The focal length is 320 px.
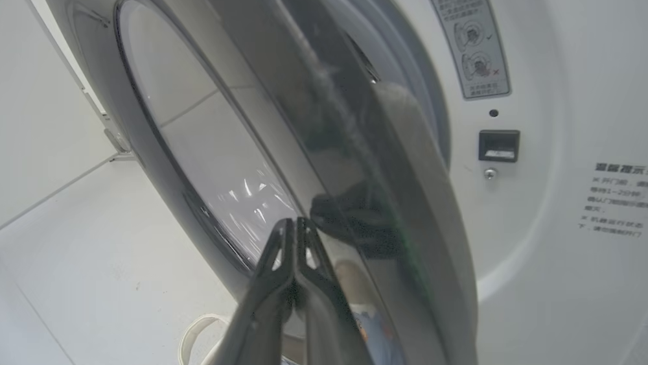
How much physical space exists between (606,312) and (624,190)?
10.1 cm

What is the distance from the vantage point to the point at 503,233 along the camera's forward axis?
0.23m

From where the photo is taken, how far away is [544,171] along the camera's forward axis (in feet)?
0.64

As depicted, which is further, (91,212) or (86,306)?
(91,212)

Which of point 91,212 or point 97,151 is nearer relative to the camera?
point 91,212

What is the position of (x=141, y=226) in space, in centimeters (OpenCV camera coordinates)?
(-74.0, 18.0, 122.9)

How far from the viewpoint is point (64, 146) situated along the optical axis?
1609mm

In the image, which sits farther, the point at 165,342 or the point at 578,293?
the point at 165,342

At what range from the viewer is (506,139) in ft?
0.66

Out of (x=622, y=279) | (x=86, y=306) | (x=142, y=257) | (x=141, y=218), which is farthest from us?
(x=141, y=218)

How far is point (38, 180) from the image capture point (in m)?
1.49

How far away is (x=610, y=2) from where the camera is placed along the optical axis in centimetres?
14.0

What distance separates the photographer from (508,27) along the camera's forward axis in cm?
16.5

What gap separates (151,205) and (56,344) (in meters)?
0.67

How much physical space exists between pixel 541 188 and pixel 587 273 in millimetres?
70

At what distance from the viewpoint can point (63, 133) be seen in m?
1.60

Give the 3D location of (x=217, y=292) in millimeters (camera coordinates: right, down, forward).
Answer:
(-292, 300, 848)

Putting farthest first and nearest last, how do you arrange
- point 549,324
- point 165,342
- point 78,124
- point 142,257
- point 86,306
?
point 78,124
point 142,257
point 86,306
point 165,342
point 549,324

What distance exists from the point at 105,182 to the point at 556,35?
6.766 feet

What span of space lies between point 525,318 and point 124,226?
140.6cm

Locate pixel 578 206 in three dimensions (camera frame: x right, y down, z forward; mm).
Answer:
(147, 14, 195)

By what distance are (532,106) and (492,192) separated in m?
0.07

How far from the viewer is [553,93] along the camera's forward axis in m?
0.17
